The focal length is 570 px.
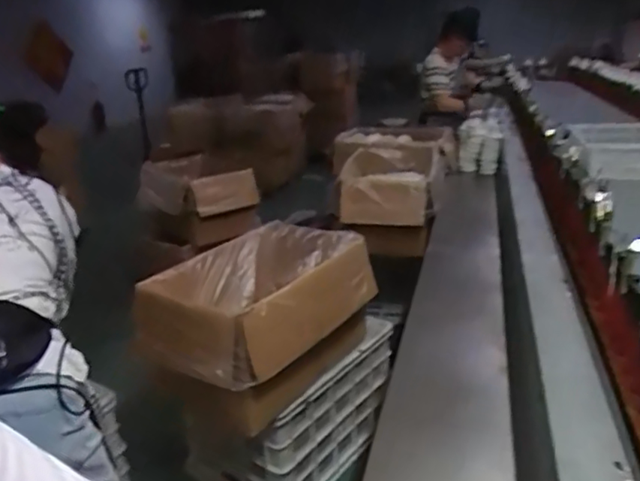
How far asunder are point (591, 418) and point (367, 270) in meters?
1.042

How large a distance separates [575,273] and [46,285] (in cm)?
108.8

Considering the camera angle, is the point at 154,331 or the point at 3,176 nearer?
the point at 3,176

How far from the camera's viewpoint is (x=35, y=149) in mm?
1310

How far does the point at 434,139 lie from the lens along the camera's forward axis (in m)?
2.862

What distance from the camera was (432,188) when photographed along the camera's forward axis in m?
2.555

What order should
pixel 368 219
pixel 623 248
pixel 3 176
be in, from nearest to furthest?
1. pixel 623 248
2. pixel 3 176
3. pixel 368 219

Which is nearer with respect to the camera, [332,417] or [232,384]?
[232,384]

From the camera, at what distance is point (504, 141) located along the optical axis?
268.1 cm

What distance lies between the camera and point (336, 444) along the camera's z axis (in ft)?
6.336

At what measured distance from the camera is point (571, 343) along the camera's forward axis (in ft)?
3.563

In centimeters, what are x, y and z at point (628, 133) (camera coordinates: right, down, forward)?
(110.7, -38.4, 203.7)

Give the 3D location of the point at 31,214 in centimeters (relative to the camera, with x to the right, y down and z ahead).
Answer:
(-54.5, -4.9, 107.0)

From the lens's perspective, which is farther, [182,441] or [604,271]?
[182,441]

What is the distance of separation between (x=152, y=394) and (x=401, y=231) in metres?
1.202

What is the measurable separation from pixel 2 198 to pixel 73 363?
341 mm

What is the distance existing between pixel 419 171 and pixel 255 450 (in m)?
1.493

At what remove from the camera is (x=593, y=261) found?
1.164 m

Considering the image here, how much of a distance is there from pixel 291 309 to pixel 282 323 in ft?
0.182

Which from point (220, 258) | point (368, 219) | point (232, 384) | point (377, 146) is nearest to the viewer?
point (232, 384)

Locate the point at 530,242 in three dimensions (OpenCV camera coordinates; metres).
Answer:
(0.572, 0.005, 1.543)

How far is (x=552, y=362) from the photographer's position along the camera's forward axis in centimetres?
106.2

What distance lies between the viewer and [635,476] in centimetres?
71.2
